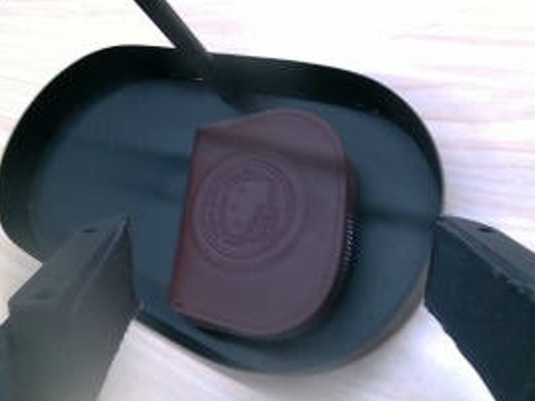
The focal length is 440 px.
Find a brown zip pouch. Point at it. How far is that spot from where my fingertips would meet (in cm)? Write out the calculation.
Where the fingertips would meet: pixel (275, 249), depth ≈ 11.2 cm
Brown zip pouch: pixel (267, 227), depth ≈ 19.8 cm
Forward = object depth - fingertip depth = 19.8 - 11.2 = 8.6 cm
Right of the fingertips ≈ 0.3 cm
Down from the fingertips ≈ -0.4 cm
Distance = √(forward² + right² + down²) = √(8.6² + 0.3² + (-0.4)²) = 8.6 cm
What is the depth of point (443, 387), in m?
0.17
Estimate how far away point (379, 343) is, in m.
0.19
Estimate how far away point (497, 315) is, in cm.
7.8
